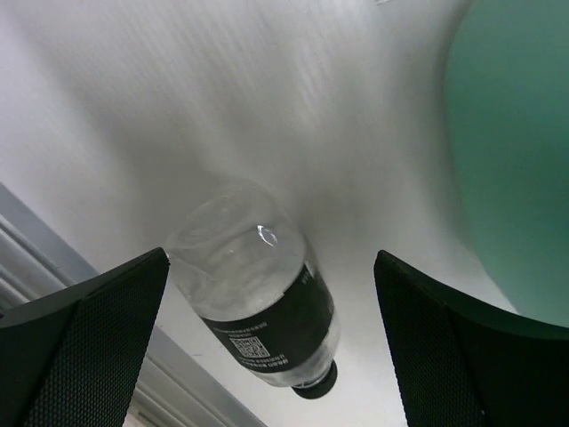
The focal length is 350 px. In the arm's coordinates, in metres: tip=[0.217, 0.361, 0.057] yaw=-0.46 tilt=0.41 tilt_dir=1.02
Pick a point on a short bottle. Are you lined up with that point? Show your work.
Short bottle: pixel (244, 269)
Where the gripper would land: (270, 257)
Offset right in the picture ≈ -0.010 m
Offset up in the picture ≈ 0.000 m
Picture right, in the arm's axes = (cos(yaw), sin(yaw)) = (cos(-0.46), sin(-0.46)) = (0.896, -0.444)
Picture up, in the arm's axes = (-sin(yaw), cos(yaw)) = (0.444, 0.896)
Move = offset right × picture right + offset up × picture up = -0.010 × (0.896, -0.444) + 0.000 × (0.444, 0.896) = (-0.009, 0.004) m
Goal = tip + move = (0.217, 0.361) + (-0.009, 0.004) = (0.208, 0.365) m
Length of the move = √((-0.009)² + 0.004²) = 0.010 m
Lined up (within 0.02 m)? 0.010 < 0.02, so yes
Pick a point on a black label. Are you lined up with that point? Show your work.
Black label: pixel (276, 340)
Where the gripper would land: (270, 257)
Offset right in the picture ≈ 0.002 m
Offset up in the picture ≈ -0.034 m
Picture right, in the arm's axes = (cos(yaw), sin(yaw)) = (cos(-0.46), sin(-0.46)) = (0.896, -0.444)
Picture up, in the arm's axes = (-sin(yaw), cos(yaw)) = (0.444, 0.896)
Move = offset right × picture right + offset up × picture up = 0.002 × (0.896, -0.444) + (-0.034) × (0.444, 0.896) = (-0.013, -0.031) m
Goal = tip + move = (0.217, 0.361) + (-0.013, -0.031) = (0.204, 0.330) m
Length of the move = √((-0.013)² + (-0.031)²) = 0.034 m
Lined up (within 0.02 m)? 0.034 ≥ 0.02, so no
